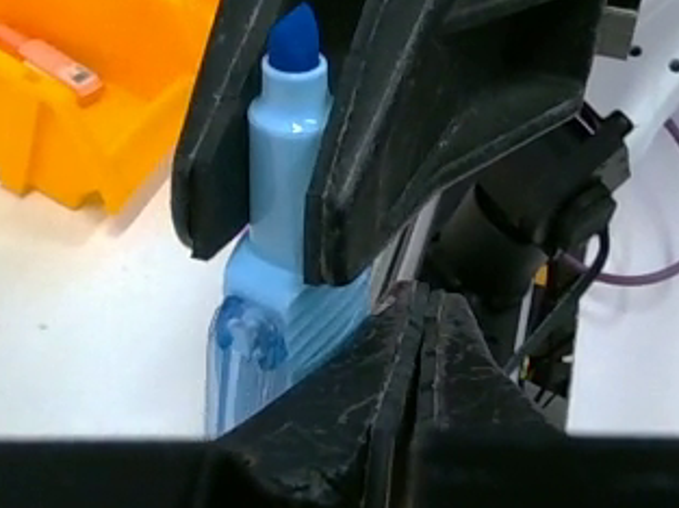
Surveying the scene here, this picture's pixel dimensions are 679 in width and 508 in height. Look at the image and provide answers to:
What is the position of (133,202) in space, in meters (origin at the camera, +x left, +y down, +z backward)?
(0.111, -0.029, -0.487)

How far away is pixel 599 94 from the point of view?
0.423 meters

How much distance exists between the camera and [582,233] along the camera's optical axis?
44.1 centimetres

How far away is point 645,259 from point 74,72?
41.6 centimetres

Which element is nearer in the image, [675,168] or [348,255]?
[348,255]

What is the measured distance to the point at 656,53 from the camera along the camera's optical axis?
16.37 inches

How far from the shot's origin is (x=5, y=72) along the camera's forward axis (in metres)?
0.406

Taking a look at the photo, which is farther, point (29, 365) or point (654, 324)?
point (654, 324)

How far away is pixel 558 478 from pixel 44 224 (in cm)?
45.3

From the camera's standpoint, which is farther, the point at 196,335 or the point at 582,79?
the point at 196,335

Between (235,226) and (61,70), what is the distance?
44.2 cm

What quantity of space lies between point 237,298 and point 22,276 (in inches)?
13.86

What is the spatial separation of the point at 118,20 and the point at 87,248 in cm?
14.0

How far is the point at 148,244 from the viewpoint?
0.472m

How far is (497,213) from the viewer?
0.475 m

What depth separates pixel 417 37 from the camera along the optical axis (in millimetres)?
98

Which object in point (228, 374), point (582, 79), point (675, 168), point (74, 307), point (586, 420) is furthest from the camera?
point (675, 168)

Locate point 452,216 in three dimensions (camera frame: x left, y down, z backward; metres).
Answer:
(-0.072, -0.024, -0.537)

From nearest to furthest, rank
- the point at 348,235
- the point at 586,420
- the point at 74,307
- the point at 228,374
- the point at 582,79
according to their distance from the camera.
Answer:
the point at 348,235
the point at 228,374
the point at 582,79
the point at 74,307
the point at 586,420

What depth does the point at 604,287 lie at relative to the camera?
1.951 ft

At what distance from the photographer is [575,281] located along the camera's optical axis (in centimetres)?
54.5

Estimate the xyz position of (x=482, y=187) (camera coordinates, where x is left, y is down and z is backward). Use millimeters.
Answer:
(-83, -38, -486)

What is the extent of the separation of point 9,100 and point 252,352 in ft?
1.147
